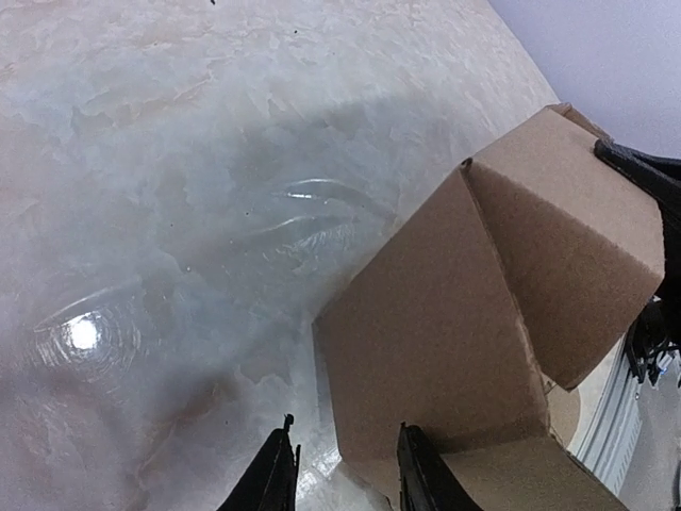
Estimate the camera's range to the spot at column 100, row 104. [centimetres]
About 15.1 cm
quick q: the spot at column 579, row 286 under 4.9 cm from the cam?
No
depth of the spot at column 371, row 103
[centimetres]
About 25.0 cm
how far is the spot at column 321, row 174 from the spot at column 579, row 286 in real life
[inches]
About 6.1 in
